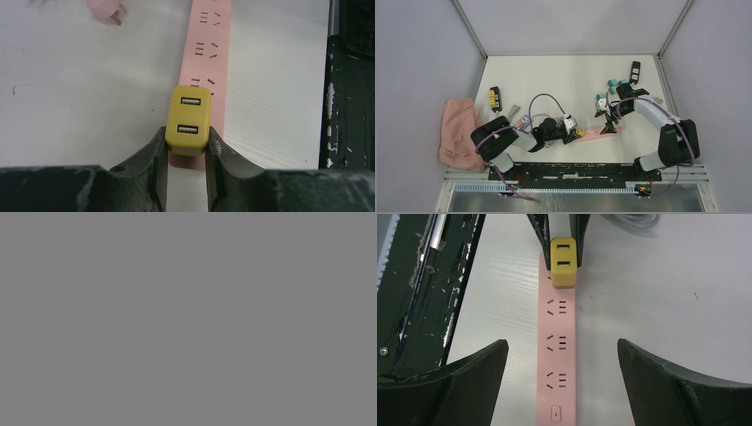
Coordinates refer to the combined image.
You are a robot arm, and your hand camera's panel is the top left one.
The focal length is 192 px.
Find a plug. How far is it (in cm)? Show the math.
Pixel: (188, 119)
Opposite edges: (185, 156), (191, 86)
Apparent size = √((191 - 185)² + (156 - 86)²) = 70 px
Actual size ≈ 4.4 cm
Distance = focal length · actual size / apparent size = 192 · 4.4 / 70 = 12.1 cm
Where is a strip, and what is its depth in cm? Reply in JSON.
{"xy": [212, 49], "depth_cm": 18.8}
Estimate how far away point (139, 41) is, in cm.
22.1
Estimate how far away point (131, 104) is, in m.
0.191
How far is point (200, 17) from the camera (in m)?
0.203
